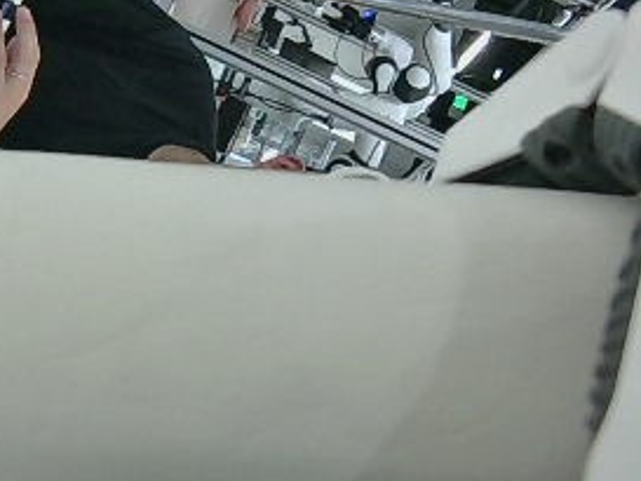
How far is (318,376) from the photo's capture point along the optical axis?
111 millimetres

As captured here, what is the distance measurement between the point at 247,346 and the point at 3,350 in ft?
0.085

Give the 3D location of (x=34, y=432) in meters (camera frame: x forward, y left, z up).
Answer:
(0.114, 0.030, -0.020)

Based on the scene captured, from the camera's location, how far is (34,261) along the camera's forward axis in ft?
0.385

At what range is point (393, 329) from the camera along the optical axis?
0.112m

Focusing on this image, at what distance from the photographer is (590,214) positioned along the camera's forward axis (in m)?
0.120

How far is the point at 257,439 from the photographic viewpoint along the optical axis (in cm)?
11.0

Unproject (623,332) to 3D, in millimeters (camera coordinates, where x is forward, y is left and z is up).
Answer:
(112, -31, -9)

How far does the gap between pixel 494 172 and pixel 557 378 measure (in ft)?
0.097

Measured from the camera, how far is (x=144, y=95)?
1.461m

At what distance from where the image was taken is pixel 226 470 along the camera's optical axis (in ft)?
0.365

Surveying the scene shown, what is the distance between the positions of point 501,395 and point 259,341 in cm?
2.5

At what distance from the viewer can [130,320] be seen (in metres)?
0.114

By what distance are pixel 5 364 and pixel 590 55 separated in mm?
70

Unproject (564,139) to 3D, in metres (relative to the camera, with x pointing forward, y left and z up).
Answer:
(0.120, -0.026, 0.011)

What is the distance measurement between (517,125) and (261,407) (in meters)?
0.045

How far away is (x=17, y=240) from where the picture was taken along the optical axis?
11.9 cm
